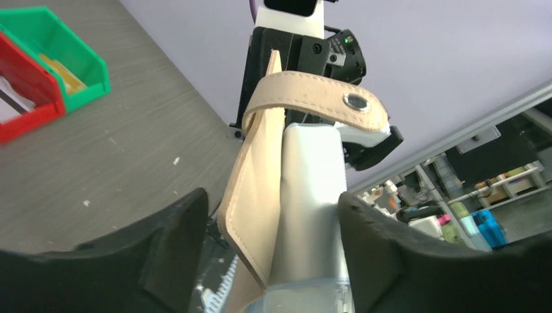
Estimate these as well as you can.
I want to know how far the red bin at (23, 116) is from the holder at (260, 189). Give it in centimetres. 50.9
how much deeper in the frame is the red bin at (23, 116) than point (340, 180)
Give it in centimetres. 28.9
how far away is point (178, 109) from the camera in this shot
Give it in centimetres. 79.3
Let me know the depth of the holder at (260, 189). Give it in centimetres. 12.5
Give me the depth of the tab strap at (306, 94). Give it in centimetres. 12.9
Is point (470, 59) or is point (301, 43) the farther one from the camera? point (470, 59)
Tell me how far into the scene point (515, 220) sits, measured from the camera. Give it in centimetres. 423.9
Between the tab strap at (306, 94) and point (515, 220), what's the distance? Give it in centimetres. 557.9
